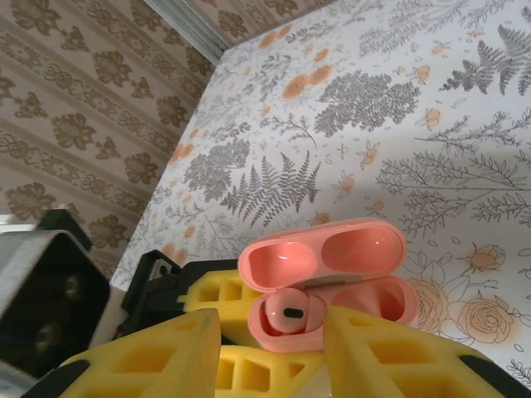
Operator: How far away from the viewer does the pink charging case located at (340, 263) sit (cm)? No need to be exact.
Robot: 12 cm
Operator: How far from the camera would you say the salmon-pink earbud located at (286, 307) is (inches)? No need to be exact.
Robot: 4 in
